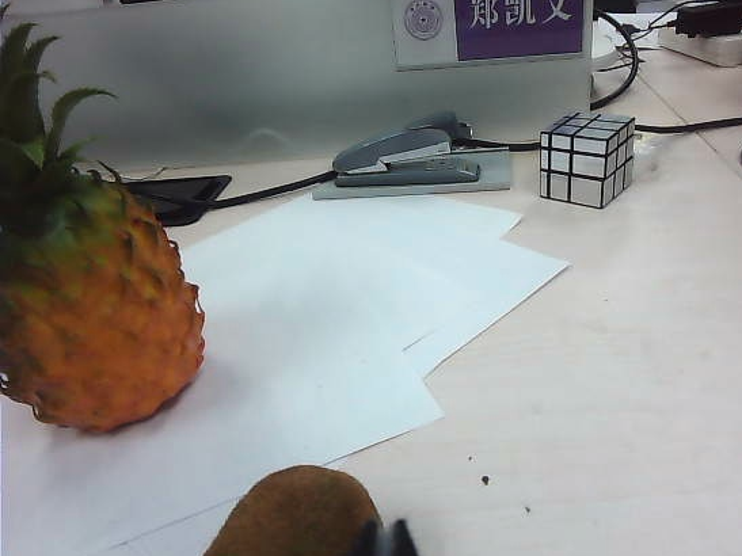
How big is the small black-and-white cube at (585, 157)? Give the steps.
Physical span ≈ 7.9 cm
Edges: (584, 203), (588, 112)
Apparent span = √((588 − 584)² + (203 − 112)²) = 91 px
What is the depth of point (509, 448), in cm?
29.3
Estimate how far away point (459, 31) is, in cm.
58.9
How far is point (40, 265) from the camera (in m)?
0.272
